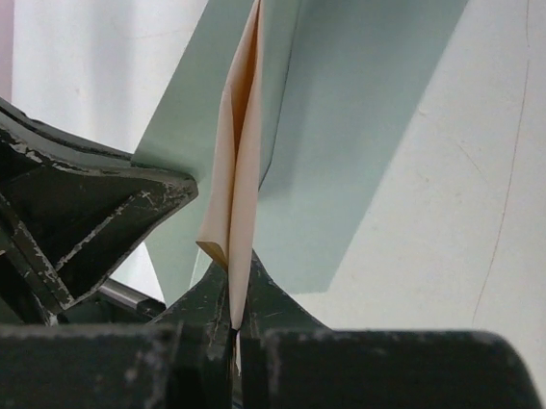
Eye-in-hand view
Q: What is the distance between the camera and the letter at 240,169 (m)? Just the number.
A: 0.108
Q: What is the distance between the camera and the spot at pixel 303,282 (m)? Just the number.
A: 0.388
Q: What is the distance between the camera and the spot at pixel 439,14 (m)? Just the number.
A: 0.316
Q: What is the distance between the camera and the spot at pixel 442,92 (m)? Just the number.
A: 0.319
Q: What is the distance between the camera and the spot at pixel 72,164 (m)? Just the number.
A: 0.139
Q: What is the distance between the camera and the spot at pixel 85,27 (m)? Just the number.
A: 0.516
